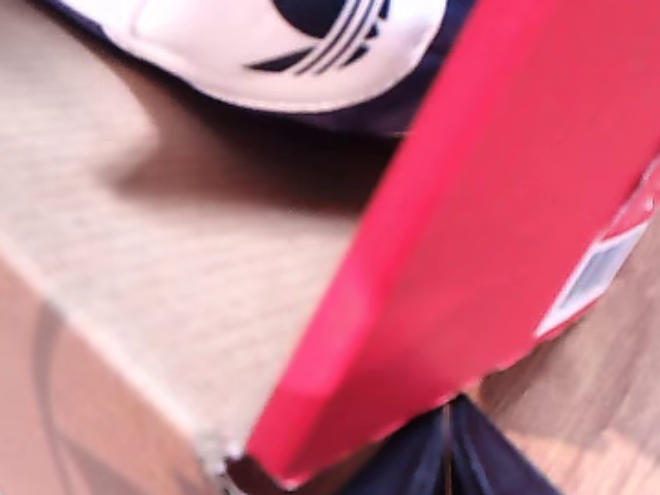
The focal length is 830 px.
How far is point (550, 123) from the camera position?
83 mm

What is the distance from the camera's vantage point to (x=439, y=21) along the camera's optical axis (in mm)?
120

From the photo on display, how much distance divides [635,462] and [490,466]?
9.1 cm

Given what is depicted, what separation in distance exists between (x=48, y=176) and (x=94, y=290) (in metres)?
0.023

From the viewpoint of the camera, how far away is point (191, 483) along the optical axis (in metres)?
0.094

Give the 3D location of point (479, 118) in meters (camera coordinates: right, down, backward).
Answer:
(0.013, -0.011, -0.070)

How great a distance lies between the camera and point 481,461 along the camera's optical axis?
0.342ft

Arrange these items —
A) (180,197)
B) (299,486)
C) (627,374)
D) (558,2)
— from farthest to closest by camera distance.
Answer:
1. (627,374)
2. (180,197)
3. (299,486)
4. (558,2)

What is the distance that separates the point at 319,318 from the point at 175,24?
53 millimetres

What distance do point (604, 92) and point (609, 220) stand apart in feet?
0.152

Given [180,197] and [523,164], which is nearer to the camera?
[523,164]

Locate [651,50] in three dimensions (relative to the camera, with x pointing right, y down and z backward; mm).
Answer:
(37, -23, -91)

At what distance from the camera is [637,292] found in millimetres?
173

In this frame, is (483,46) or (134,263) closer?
(483,46)

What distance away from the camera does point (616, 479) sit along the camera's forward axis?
0.180m

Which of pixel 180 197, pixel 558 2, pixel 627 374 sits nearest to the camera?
pixel 558 2

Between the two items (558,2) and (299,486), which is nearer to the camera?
(558,2)

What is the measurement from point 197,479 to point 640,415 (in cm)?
11.7

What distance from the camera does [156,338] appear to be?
102 mm

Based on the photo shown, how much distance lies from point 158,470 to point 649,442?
0.118 meters

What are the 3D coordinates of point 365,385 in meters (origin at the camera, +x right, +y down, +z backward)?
(0.004, 0.015, -0.089)

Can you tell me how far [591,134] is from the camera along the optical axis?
0.308 ft

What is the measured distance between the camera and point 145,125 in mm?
141
